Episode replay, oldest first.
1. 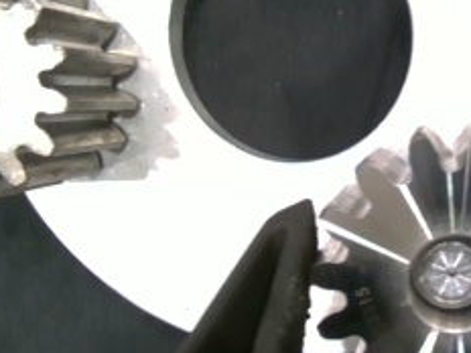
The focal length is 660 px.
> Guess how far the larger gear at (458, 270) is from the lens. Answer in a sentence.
Its depth is about 10.3 centimeters.
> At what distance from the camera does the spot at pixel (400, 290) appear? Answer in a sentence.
I'd estimate 10.6 centimeters.
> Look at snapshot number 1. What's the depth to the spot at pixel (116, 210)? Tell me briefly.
15.7 centimeters from the camera.
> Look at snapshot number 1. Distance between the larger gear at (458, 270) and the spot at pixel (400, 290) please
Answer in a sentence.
They're about 1.0 centimeters apart.
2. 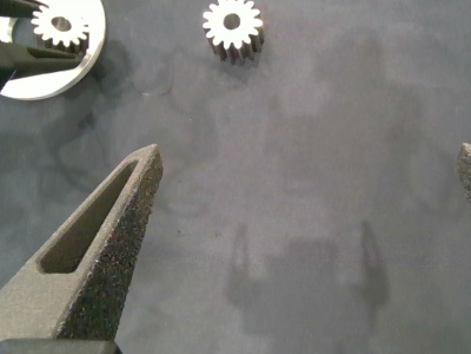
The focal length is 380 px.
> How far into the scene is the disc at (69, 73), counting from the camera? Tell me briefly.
36.2 centimeters, roughly.
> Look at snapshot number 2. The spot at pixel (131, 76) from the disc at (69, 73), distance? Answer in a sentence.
The distance is about 5.4 centimeters.
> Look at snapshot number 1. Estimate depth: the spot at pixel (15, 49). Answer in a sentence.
Its depth is about 12.9 centimeters.
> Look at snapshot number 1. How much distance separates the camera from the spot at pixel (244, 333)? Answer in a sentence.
Its depth is about 9.4 centimeters.
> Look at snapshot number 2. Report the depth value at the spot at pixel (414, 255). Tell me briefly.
Roughly 30.1 centimeters from the viewpoint.
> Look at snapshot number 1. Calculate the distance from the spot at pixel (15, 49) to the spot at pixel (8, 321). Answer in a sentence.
It comes to 7.6 centimeters.
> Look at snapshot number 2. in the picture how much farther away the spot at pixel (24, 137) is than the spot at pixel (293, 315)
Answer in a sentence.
My estimate is 6.4 centimeters.
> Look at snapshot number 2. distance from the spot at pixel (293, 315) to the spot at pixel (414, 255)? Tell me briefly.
Around 11.1 centimeters.
